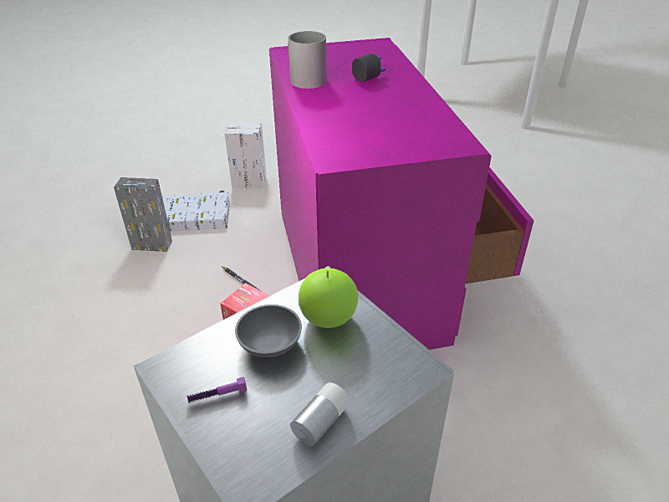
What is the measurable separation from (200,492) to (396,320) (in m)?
0.493

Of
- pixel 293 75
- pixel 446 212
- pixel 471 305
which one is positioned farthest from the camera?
pixel 471 305

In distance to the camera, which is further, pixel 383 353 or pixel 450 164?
pixel 450 164

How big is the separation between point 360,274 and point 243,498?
1.517ft

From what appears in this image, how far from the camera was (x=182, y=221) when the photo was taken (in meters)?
1.401

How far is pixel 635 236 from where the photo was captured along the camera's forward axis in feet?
4.569

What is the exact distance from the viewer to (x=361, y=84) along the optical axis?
1.057m

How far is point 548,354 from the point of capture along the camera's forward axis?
1.108 metres

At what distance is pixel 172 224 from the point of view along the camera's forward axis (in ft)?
4.605

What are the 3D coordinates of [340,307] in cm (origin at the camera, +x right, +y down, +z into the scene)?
(0.7, 6.7, 68.9)

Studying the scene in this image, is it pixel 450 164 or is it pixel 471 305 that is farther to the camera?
pixel 471 305

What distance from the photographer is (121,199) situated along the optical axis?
49.96 inches

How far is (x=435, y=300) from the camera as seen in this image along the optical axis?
1.034 metres

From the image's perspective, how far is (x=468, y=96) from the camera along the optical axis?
79.17 inches

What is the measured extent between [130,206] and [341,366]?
2.587 ft

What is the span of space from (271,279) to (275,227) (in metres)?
0.188

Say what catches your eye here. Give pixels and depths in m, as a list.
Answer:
- bolt [220,390]: 0.642 m
- battery [319,413]: 0.594 m
- box [143,213]: 1.288 m
- mug [308,59]: 1.012 m

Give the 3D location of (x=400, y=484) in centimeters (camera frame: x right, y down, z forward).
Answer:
(8.6, 30.2, 74.8)
